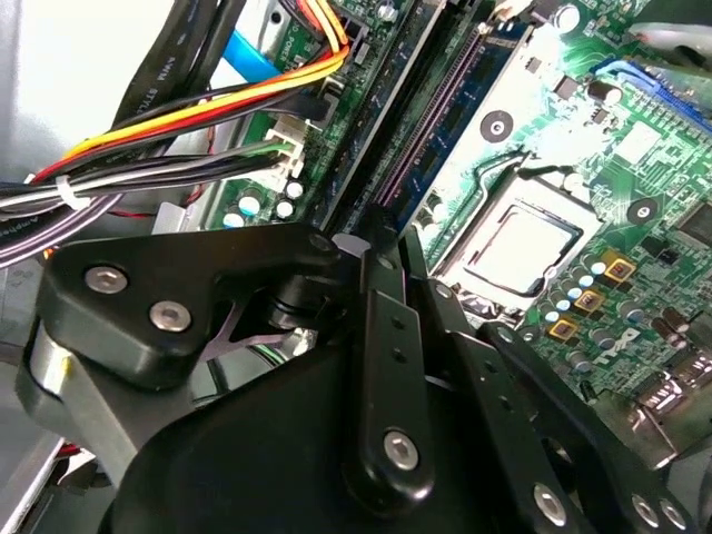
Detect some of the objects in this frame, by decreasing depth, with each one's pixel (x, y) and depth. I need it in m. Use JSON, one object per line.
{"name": "green computer motherboard", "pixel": [628, 317], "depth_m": 0.204}
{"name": "blue RAM module", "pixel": [451, 111], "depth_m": 0.148}
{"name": "blue RAM module", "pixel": [631, 72], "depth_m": 0.136}
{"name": "blue cable", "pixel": [246, 60], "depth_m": 0.110}
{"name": "yellow red cable bundle", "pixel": [268, 88], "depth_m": 0.109}
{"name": "white cable tie", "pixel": [65, 190], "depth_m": 0.108}
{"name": "black sleeved cable", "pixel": [206, 49], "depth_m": 0.102}
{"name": "black sleeved cable", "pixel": [165, 69], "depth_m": 0.099}

